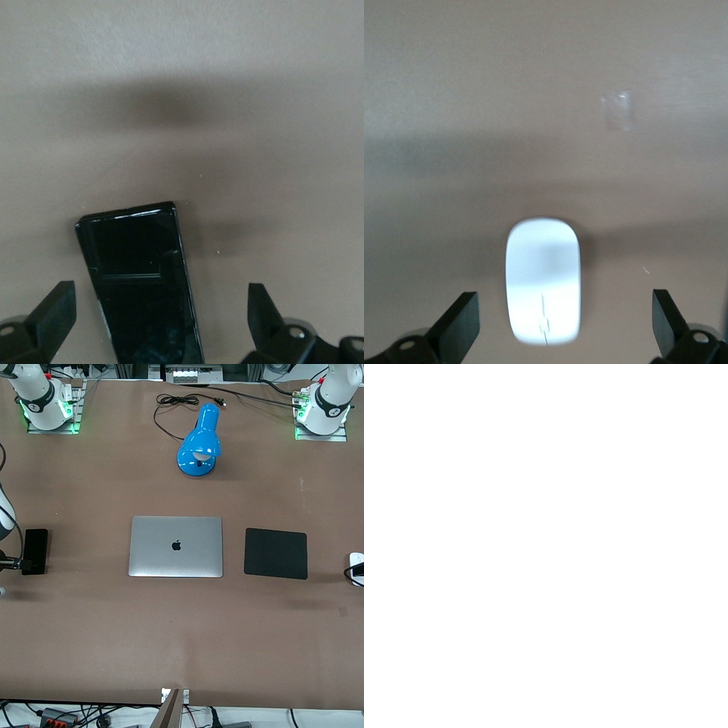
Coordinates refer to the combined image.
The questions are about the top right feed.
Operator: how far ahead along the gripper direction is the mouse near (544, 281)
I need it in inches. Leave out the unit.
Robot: 3.1
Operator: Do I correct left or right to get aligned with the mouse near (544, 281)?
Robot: left
